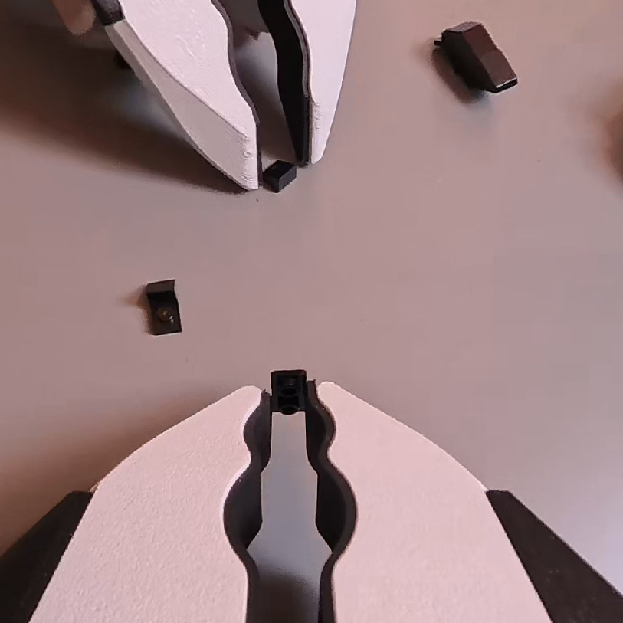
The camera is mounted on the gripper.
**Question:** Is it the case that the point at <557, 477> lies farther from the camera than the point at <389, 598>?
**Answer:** Yes.

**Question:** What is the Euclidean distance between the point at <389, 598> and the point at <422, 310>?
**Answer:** 11.8 cm.

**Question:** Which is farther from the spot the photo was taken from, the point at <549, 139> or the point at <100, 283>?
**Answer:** The point at <549, 139>.

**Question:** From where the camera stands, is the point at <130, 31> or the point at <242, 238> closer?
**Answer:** The point at <130, 31>.

